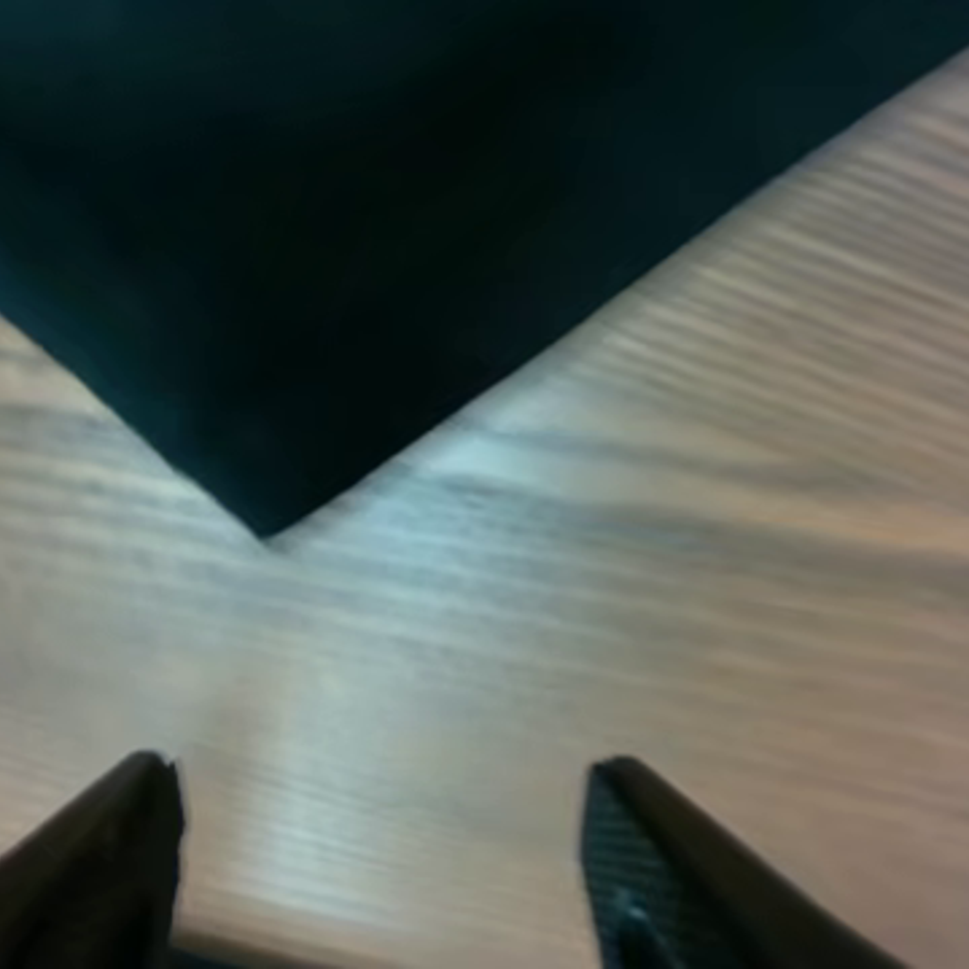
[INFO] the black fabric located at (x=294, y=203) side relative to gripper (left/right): Left
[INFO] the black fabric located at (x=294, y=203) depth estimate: 13cm
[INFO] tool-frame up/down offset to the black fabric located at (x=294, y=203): 5cm up
